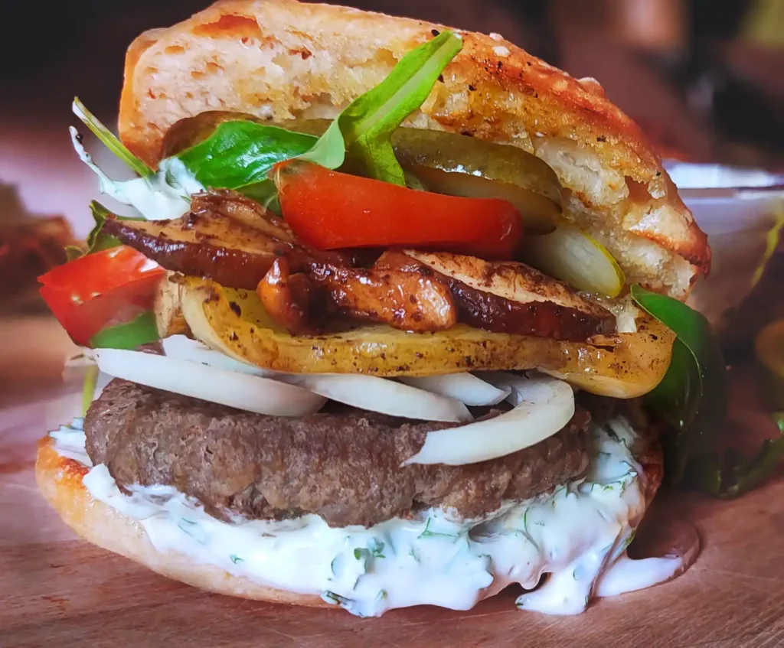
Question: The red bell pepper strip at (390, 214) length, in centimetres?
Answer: 4.0 cm.

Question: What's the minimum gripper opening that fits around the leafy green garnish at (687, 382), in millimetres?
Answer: 17 mm.

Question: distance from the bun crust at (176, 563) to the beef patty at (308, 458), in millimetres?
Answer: 30 mm.

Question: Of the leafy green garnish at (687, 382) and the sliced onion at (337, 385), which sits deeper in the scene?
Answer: The leafy green garnish.

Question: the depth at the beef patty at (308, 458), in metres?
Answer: 0.156 m.

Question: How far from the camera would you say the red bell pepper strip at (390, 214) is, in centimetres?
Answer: 16.4 cm.

